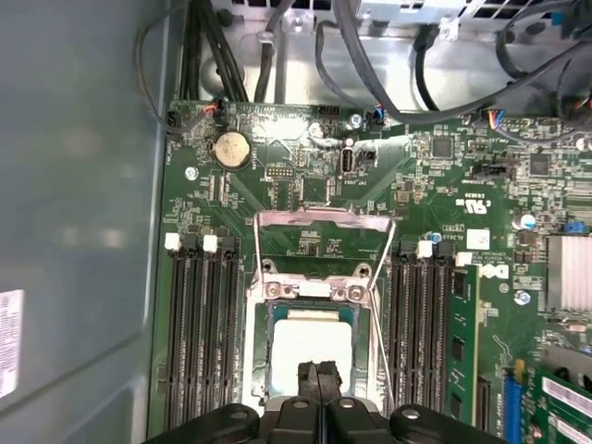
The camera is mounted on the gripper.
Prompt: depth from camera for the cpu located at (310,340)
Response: The cpu located at (310,340) sits about 20.0 cm away.

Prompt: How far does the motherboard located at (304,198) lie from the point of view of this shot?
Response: 21.3 cm, roughly.

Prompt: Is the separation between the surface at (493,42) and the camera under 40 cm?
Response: yes

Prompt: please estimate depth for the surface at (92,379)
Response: It's 15.0 cm away.

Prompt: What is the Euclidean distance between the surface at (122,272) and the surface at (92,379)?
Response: Somewhere around 4.7 cm.

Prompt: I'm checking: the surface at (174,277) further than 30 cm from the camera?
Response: no

